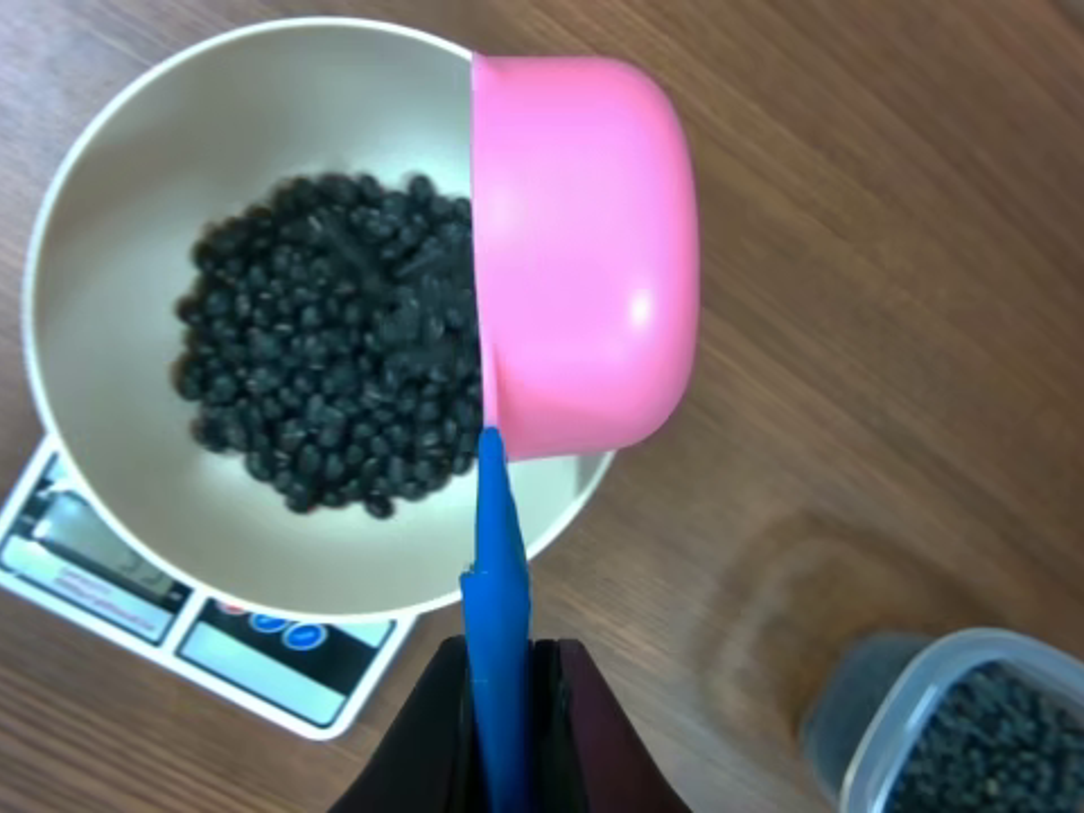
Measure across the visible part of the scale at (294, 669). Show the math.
Physical span ≈ 15.4 cm
Edges: (6, 505), (375, 685)
Span in pixels = √((375 − 6)² + (685 − 505)²) = 411 px
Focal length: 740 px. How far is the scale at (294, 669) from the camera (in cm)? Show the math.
Distance from the camera = focal length × physical span / span in pixels = 740 × 15.4 / 411 = 27.7 cm
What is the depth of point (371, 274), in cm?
25.1
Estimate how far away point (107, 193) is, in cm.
20.3
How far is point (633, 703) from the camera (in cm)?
33.3
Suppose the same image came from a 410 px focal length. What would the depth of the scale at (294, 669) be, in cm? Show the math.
Distance from the camera = focal length × physical span / span in pixels = 410 × 15.4 / 411 = 15.4 cm
